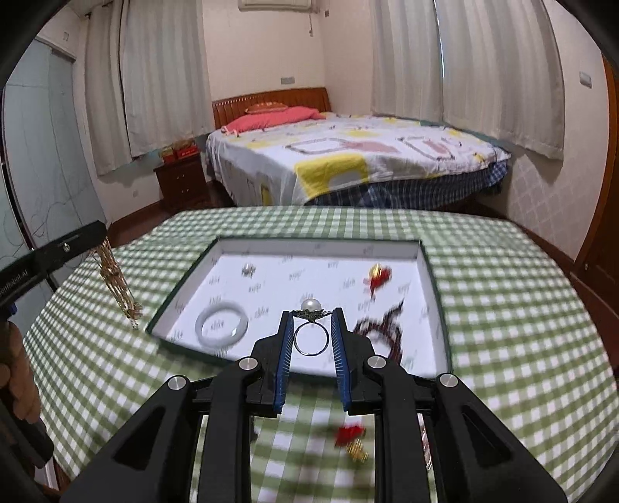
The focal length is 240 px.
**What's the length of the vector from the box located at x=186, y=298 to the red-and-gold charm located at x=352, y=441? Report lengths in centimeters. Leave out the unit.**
27.9

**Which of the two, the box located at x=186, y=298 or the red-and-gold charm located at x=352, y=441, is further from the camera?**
box

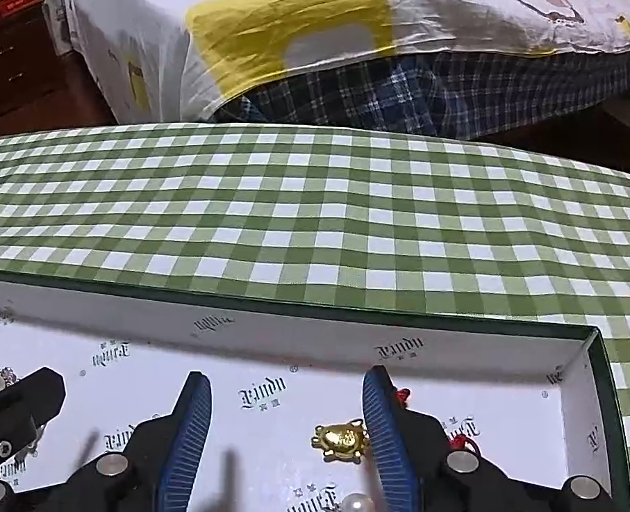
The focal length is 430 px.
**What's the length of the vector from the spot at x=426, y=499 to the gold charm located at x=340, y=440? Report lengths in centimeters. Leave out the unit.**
7.8

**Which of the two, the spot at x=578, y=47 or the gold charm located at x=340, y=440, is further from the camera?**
spot at x=578, y=47

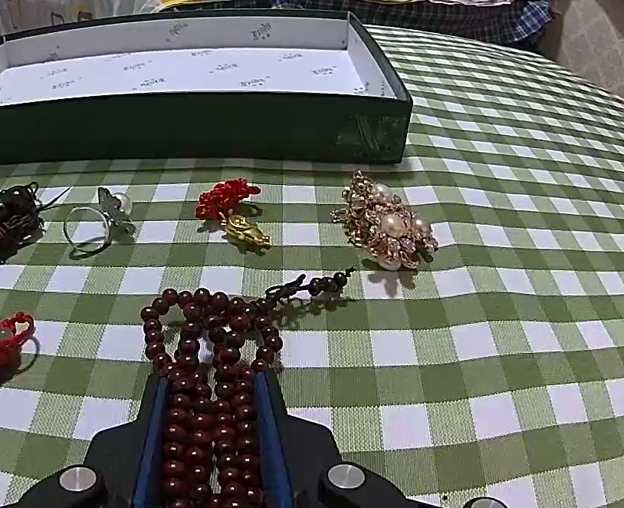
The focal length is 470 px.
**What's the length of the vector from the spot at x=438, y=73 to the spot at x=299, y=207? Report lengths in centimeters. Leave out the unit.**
24.2

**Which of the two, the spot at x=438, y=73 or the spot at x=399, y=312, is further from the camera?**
spot at x=438, y=73

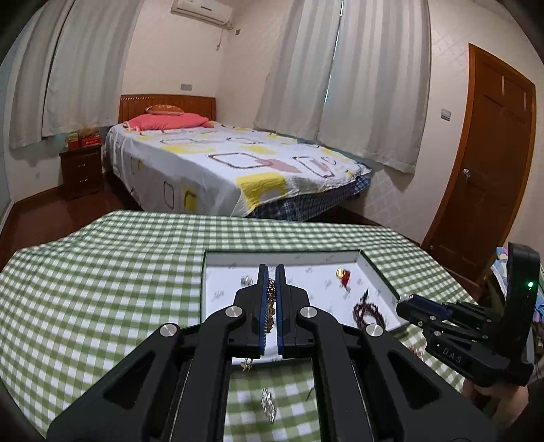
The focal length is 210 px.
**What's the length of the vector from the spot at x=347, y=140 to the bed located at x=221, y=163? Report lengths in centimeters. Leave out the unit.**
130.2

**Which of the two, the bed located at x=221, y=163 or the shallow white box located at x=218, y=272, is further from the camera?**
bed

